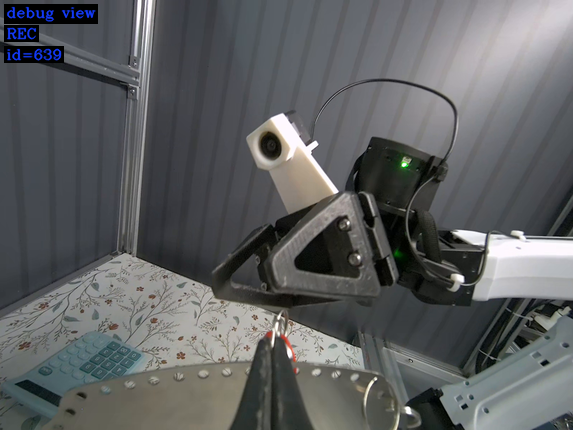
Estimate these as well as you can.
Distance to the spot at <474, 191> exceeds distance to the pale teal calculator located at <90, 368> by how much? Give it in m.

0.192 m more distance.

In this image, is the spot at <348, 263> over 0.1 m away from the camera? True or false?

true

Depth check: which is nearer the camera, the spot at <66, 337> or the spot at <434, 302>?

The spot at <434, 302> is nearer.

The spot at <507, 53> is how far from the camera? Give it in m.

0.488 m, roughly.

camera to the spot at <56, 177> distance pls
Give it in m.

Estimated at 0.472 m.

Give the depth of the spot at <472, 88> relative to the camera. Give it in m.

It's 0.508 m away.

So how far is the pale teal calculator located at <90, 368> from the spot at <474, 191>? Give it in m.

roughly 0.794 m

